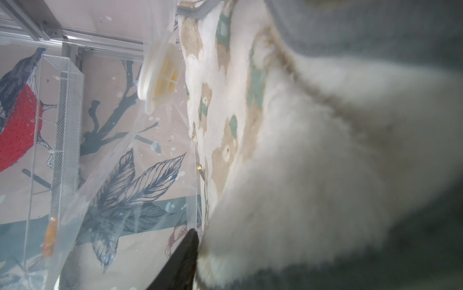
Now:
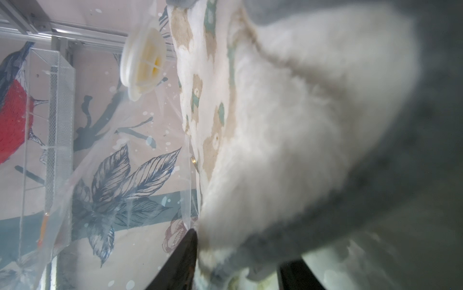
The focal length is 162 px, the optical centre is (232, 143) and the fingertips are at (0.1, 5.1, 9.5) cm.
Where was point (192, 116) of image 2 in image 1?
[200, 124]
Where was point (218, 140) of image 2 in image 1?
[229, 153]
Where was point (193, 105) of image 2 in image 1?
[200, 114]
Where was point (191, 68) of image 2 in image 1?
[200, 77]
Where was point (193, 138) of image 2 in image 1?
[200, 145]
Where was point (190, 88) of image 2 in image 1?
[199, 96]
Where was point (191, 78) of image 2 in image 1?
[200, 86]
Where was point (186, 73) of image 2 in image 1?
[194, 81]
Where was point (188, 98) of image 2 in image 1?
[196, 106]
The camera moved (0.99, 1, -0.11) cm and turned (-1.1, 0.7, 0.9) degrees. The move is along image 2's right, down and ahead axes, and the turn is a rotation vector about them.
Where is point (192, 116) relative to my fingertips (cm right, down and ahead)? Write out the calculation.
In image 1: (200, 124)
Lens distortion: small
Without the rotation = (200, 124) rotated by (1.1, -0.7, -0.9) degrees = (198, 121)
Parallax in x = 198 - 192 = 6 px, too small to triangulate
Depth by eye ≈ 27.9 cm
Right of the camera ≈ -6.9 cm
Down from the camera ≈ -4.2 cm
Offset = (right, down, depth) - fingertips = (-6.9, -4.2, 27.9) - (0.1, 5.1, 9.5) = (-7.0, -9.3, 18.4) cm
Between the fingers? no
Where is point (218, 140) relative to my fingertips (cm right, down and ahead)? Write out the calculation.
In image 1: (229, 153)
Lens distortion: small, but non-square pixels can throw off triangulation
Depth by eye ≈ 14.5 cm
Right of the camera = (x - centre x) * depth / focal length = (218 - 232) * 14.5 / 162 = -1.3 cm
Down from the camera = (y - centre y) * depth / focal length = (140 - 143) * 14.5 / 162 = -0.3 cm
Offset = (right, down, depth) - fingertips = (-1.3, -0.3, 14.5) - (0.1, 5.1, 9.5) = (-1.4, -5.4, 5.0) cm
Between the fingers? no
